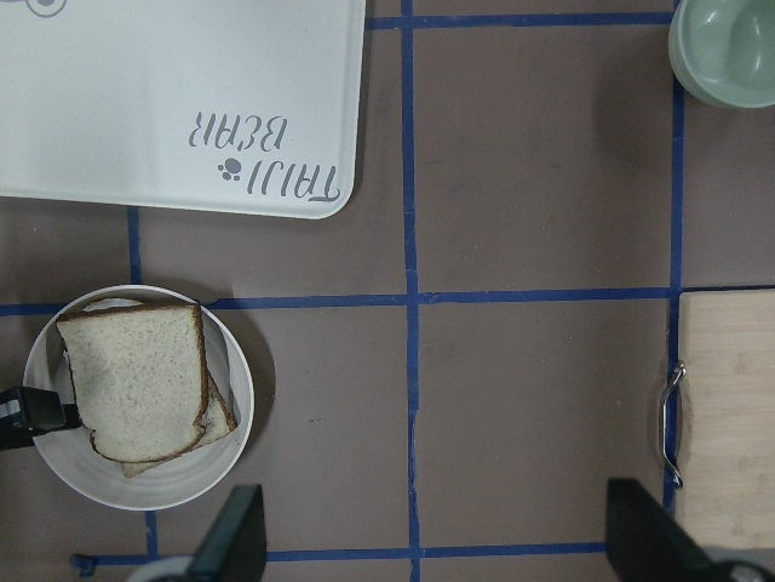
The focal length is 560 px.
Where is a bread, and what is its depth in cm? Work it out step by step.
Location: (138, 364)
Edges: (127, 307), (143, 462)
Size in pixels = √((143 − 127)² + (462 − 307)²) = 156 px
Real size ≈ 13.6 cm
Distance from the camera = focal length × real size / size in pixels = 560 × 13.6 / 156 = 48.8 cm
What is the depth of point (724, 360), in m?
0.500
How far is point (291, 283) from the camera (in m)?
0.503
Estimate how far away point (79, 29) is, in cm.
47.7
